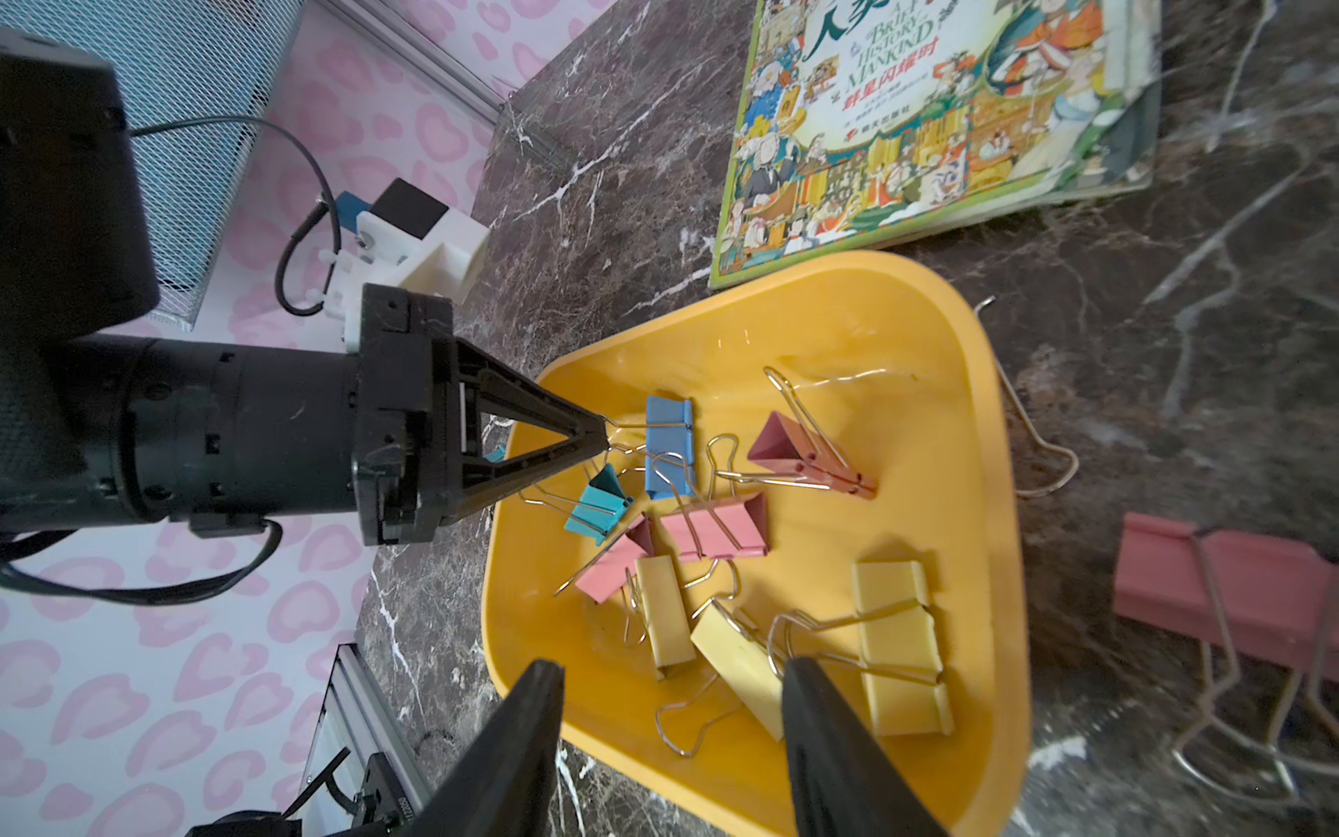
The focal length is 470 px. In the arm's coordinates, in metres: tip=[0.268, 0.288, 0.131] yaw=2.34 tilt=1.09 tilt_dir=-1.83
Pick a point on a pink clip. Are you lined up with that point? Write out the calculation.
Pink clip: pixel (741, 513)
Going straight down, the gripper lands at: (865, 668)
Error right in the picture ≈ -0.048 m
Error up in the picture ≈ 0.056 m
Picture right, in the arm's axes = (cos(yaw), sin(yaw)) = (cos(2.34), sin(2.34)) = (-0.696, 0.718)
Picture up, in the arm's axes = (-sin(yaw), cos(yaw)) = (-0.718, -0.696)
Move = error right × picture right + error up × picture up = -0.048 × (-0.696, 0.718) + 0.056 × (-0.718, -0.696) = (-0.007, -0.073) m
New position = tip + move = (0.268, 0.288) + (-0.007, -0.073) = (0.261, 0.215) m
Length of the move = √((-0.007)² + (-0.073)²) = 0.073 m
Lined up (within 0.02 m)? 0.073 ≥ 0.02, so no
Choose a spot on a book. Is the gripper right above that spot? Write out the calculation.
Book: pixel (927, 117)
Going straight down, the gripper lands at: (865, 668)
Error right in the picture ≈ 0.057 m
Error up in the picture ≈ 0.204 m
Picture right, in the arm's axes = (cos(yaw), sin(yaw)) = (cos(2.34), sin(2.34)) = (-0.696, 0.718)
Picture up, in the arm's axes = (-sin(yaw), cos(yaw)) = (-0.718, -0.696)
Move = error right × picture right + error up × picture up = 0.057 × (-0.696, 0.718) + 0.204 × (-0.718, -0.696) = (-0.186, -0.101) m
New position = tip + move = (0.268, 0.288) + (-0.186, -0.101) = (0.082, 0.187) m
Length of the move = √((-0.186)² + (-0.101)²) = 0.212 m
Lined up (within 0.02 m)? 0.212 ≥ 0.02, so no
